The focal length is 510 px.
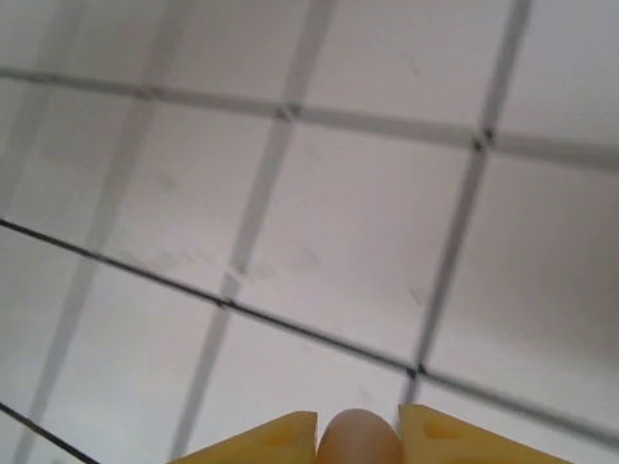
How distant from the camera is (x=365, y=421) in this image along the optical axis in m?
0.086

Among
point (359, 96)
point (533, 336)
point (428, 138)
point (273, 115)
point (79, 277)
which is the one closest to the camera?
point (533, 336)

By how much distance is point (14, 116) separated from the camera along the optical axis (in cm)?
36.6

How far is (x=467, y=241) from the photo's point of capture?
206 millimetres

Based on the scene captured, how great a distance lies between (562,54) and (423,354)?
0.137m

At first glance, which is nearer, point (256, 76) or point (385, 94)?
point (385, 94)

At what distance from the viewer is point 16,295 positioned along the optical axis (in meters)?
0.323

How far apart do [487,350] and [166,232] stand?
17.6 cm

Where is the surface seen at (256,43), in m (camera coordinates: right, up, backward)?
(-0.028, 0.102, -0.283)

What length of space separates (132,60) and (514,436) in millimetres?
296

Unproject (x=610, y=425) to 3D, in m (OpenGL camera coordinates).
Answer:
(0.105, -0.068, -0.168)

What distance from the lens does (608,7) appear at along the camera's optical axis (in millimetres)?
202

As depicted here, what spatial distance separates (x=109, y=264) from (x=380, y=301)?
0.536 ft

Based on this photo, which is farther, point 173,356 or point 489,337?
point 173,356

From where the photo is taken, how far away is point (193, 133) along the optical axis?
28.8 centimetres

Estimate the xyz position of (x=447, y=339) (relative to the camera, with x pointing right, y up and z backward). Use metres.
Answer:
(0.055, -0.043, -0.200)

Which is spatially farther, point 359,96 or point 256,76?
point 256,76

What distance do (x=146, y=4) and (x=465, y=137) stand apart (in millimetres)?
229

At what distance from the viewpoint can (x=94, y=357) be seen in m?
0.282

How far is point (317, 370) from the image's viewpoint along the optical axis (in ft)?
0.729

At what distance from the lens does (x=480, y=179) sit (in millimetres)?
210

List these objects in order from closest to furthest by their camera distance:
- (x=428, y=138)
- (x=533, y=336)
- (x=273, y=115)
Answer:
(x=533, y=336), (x=428, y=138), (x=273, y=115)

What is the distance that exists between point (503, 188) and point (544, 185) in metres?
0.016
